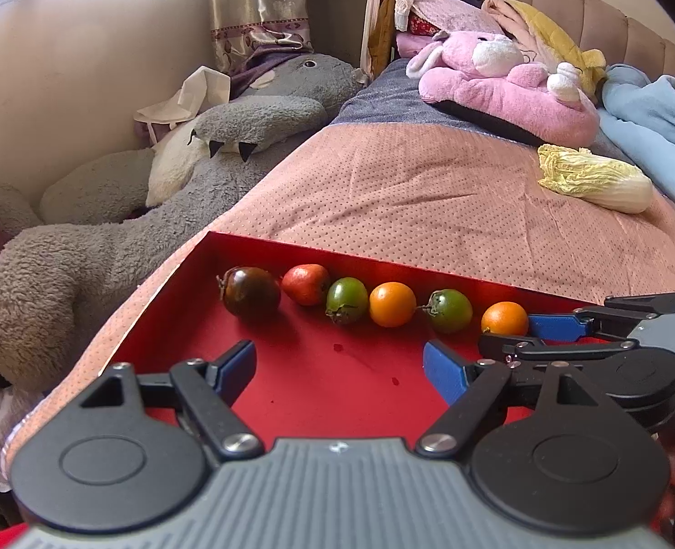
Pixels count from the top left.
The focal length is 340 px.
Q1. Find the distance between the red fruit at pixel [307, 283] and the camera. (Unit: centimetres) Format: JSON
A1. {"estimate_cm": 22.6}

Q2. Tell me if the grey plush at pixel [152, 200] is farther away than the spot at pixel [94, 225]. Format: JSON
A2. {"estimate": true}

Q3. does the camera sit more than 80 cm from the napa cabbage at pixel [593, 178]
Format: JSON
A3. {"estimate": false}

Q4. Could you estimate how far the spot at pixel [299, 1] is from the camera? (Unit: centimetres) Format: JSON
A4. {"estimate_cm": 104.3}

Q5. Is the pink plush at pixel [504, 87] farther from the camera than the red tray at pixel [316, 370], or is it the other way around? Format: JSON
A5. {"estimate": "pink plush"}

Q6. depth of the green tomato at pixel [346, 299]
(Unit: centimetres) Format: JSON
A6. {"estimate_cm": 21.7}

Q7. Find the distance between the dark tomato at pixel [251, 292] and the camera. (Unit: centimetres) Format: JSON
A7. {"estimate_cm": 20.7}

